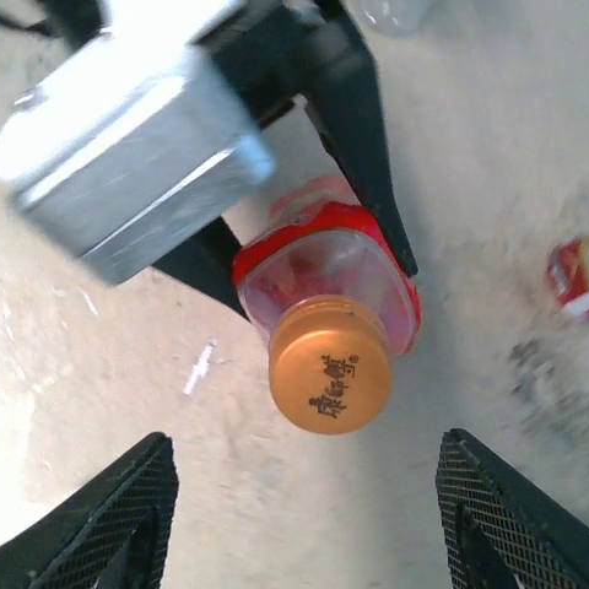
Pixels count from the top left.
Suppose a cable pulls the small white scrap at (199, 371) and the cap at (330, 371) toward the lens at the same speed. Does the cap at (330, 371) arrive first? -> Yes
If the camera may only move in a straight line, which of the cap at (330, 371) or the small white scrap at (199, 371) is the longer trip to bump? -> The small white scrap
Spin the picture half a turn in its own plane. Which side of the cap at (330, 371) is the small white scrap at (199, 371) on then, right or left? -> Right
